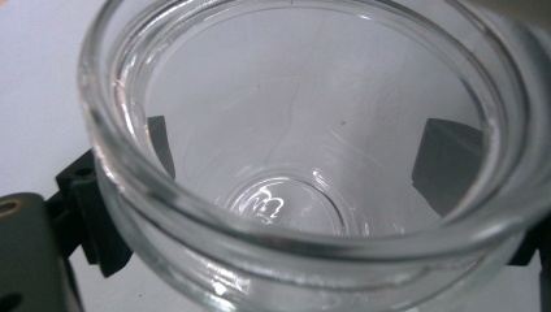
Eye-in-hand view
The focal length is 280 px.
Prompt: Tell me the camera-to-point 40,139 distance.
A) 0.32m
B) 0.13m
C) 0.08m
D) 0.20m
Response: D

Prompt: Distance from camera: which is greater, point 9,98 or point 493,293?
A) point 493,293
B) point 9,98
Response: B

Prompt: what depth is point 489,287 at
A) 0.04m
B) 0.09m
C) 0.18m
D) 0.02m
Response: C

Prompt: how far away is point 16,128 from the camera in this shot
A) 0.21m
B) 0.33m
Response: A

